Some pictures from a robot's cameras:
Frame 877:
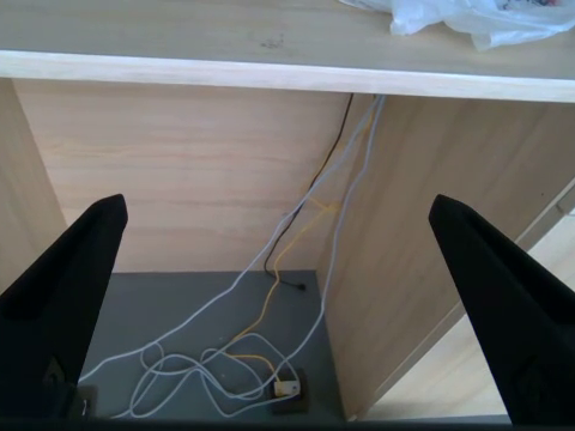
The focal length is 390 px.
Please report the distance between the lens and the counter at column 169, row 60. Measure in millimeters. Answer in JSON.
{"answer_mm": 245}
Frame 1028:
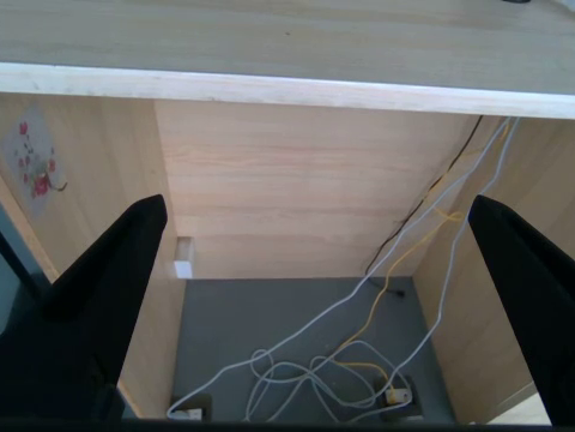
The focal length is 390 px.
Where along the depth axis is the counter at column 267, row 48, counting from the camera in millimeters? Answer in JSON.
{"answer_mm": 254}
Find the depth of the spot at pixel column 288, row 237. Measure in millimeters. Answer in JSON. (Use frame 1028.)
{"answer_mm": 1116}
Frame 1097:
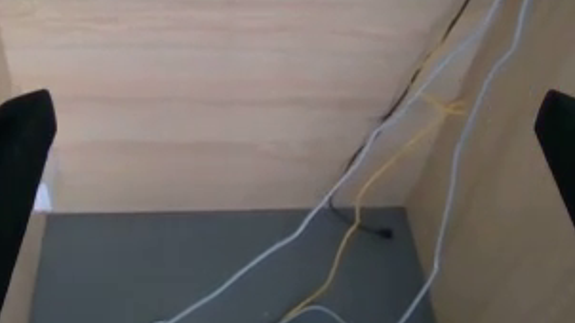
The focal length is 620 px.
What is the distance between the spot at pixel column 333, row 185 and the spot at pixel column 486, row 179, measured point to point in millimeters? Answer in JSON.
{"answer_mm": 324}
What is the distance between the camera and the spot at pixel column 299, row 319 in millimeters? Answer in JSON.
{"answer_mm": 1165}
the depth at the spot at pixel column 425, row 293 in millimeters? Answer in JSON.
{"answer_mm": 1228}
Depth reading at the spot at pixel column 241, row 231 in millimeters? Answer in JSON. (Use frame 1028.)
{"answer_mm": 1077}
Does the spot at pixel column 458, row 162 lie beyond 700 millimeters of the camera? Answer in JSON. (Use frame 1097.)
{"answer": true}
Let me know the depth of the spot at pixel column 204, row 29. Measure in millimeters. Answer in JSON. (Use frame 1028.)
{"answer_mm": 270}
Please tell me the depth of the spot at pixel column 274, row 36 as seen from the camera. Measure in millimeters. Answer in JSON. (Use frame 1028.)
{"answer_mm": 271}
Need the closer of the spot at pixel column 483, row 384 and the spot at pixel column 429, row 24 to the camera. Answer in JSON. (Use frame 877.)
{"answer": "spot at pixel column 429, row 24"}
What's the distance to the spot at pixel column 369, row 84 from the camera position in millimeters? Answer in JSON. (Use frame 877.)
{"answer_mm": 277}
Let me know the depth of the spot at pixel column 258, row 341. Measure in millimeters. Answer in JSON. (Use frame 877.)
{"answer_mm": 1133}
